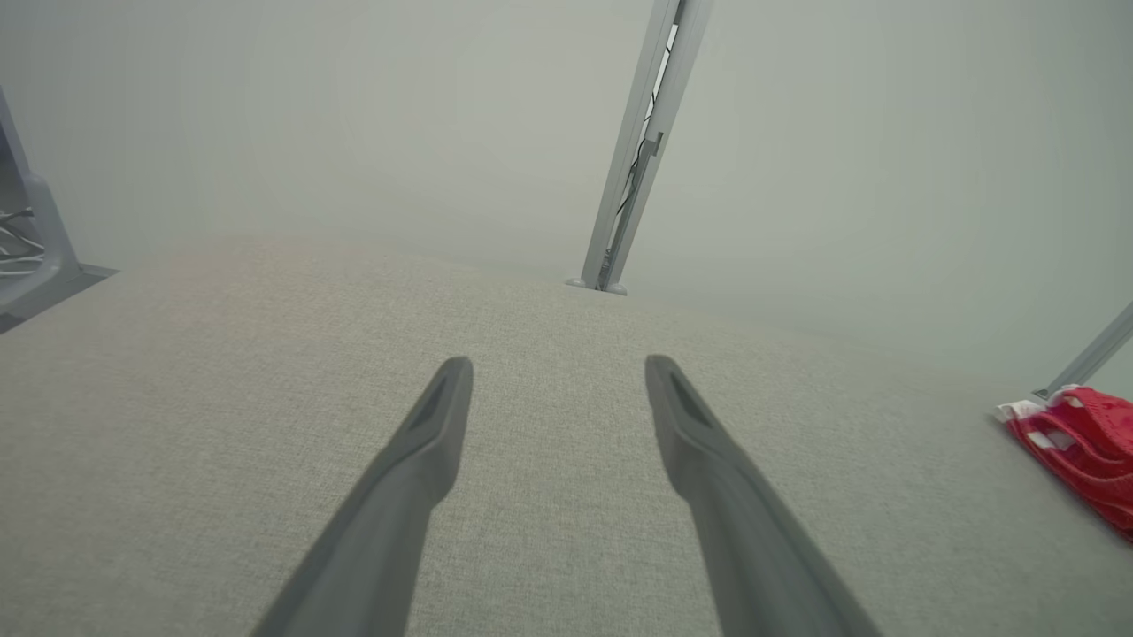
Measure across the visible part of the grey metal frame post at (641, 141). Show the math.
True size ~ 6.8 cm
Edge pixels: (619, 135), (663, 148)
Size in the image = sqrt((663 - 619)**2 + (148 - 135)**2) = 46 px
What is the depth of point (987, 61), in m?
0.559
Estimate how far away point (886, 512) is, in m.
0.271
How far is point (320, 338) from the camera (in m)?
0.306
